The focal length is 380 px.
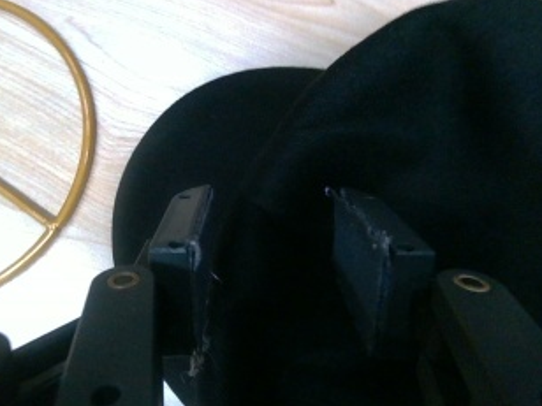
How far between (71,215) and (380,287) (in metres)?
0.152

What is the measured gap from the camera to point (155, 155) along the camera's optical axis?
0.168 meters

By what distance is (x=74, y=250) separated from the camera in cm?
17.2

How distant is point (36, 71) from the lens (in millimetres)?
182

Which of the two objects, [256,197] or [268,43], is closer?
[256,197]

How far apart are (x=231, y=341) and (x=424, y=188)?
76 millimetres

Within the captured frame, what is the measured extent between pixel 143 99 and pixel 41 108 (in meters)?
0.051

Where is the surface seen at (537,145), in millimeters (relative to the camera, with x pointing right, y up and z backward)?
(74, 16, -114)

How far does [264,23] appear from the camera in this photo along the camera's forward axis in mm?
195

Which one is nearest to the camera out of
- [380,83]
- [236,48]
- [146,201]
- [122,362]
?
[122,362]

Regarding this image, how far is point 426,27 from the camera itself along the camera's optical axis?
4.05 inches

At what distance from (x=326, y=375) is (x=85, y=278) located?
4.58 inches

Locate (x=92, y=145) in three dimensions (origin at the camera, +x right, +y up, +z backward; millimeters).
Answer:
(-87, 28, -179)

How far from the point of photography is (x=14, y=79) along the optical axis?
18.0 cm

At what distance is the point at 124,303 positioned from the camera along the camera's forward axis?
0.062 m

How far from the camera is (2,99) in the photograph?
7.03 inches

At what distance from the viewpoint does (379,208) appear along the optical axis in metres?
0.093

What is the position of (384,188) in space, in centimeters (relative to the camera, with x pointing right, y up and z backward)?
(3.5, 0.4, -12.1)

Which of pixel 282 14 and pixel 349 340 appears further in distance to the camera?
pixel 282 14

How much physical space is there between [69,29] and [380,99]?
0.547ft

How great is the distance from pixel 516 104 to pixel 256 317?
9.5 cm

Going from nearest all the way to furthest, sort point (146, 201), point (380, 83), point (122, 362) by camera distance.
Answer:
1. point (122, 362)
2. point (380, 83)
3. point (146, 201)
